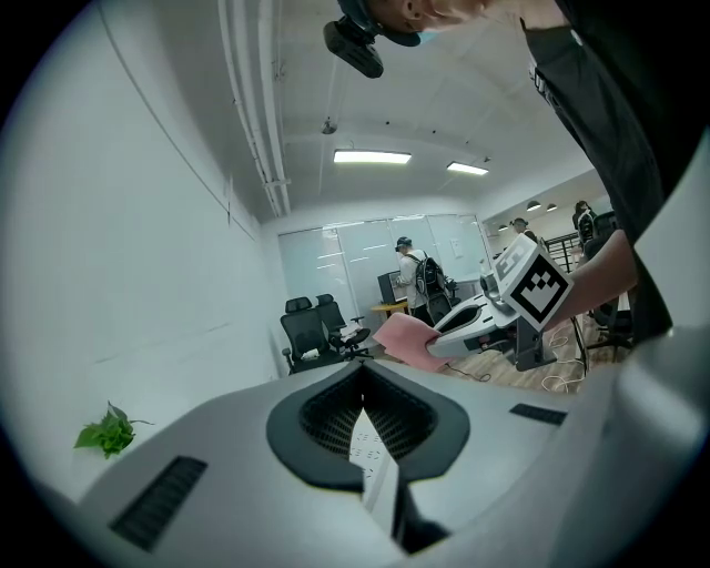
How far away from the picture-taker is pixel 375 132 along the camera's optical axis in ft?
7.486

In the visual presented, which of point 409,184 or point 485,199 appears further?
point 485,199

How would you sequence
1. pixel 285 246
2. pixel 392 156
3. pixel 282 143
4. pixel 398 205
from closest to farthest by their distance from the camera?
pixel 282 143 → pixel 392 156 → pixel 285 246 → pixel 398 205

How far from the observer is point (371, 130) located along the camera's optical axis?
2253 mm

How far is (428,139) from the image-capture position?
102.31 inches

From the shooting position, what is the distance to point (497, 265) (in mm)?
186

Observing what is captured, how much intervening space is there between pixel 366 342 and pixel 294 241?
89.05 inches

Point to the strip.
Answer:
(372, 446)

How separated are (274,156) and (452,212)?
4.250 metres

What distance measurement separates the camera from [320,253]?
2958 millimetres

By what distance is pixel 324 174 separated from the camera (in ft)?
9.758

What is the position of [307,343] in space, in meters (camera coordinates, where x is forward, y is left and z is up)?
(1.971, 0.635, -0.755)

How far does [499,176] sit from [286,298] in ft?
20.721

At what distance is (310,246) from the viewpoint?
9.569ft

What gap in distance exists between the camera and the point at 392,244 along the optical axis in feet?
11.011

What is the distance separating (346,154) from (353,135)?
75.0 cm

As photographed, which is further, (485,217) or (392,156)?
(485,217)

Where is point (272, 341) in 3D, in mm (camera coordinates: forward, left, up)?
(2058, 1173, -792)
